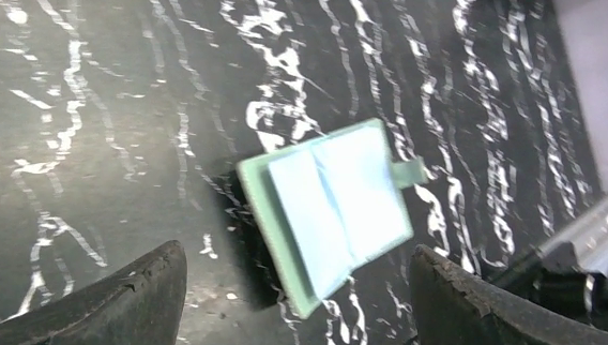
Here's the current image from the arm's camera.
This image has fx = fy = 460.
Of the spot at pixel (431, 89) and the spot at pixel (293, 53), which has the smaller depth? The spot at pixel (293, 53) is closest.
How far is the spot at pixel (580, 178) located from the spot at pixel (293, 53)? approx 48 centimeters
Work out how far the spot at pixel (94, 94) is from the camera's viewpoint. Maybe 26 centimeters.
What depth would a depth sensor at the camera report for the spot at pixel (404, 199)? It's 40 centimeters away.
